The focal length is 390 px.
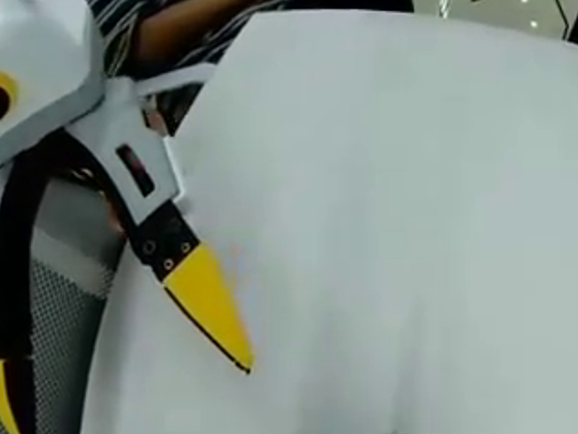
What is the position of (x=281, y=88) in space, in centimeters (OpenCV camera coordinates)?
(-1.1, -11.0, 32.2)

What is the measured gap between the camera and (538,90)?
0.903 feet

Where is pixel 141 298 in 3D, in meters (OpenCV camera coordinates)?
(-0.101, 0.049, 0.242)

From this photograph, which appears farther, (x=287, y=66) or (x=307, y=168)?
(x=287, y=66)

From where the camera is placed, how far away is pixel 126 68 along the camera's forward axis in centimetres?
64.3

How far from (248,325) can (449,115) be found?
20.8cm

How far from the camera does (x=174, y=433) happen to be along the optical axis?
192mm

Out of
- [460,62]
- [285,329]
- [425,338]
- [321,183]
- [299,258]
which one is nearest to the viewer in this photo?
[425,338]

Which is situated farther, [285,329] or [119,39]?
[119,39]

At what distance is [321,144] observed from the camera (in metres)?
0.276

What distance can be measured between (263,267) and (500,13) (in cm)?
196.6

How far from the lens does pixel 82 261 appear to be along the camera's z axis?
0.849 ft

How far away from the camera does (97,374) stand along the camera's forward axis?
8.71 inches

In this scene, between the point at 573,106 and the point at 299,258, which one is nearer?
the point at 299,258

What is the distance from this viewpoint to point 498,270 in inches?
7.89

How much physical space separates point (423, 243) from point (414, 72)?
0.552ft

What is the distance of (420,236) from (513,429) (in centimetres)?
12.5

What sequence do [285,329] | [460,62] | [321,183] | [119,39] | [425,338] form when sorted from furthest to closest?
[119,39], [460,62], [321,183], [285,329], [425,338]

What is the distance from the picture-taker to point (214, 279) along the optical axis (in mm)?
142

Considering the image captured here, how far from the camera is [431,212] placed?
230mm

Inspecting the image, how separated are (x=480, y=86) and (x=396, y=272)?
18.8cm

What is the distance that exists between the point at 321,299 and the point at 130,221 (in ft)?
0.384

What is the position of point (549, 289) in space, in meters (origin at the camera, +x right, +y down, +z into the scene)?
(0.152, 0.039, 0.187)
